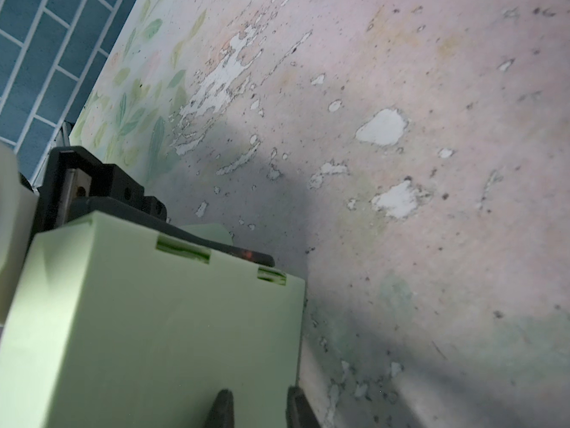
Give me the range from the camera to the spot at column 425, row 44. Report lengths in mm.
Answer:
148mm.
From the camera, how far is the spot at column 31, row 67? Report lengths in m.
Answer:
0.452m.
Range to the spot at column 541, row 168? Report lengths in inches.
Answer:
4.3in.
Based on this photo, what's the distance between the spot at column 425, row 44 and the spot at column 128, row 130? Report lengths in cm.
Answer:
30.6cm.
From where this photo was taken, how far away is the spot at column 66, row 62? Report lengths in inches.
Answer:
18.8in.
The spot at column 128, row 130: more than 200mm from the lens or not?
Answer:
Yes.
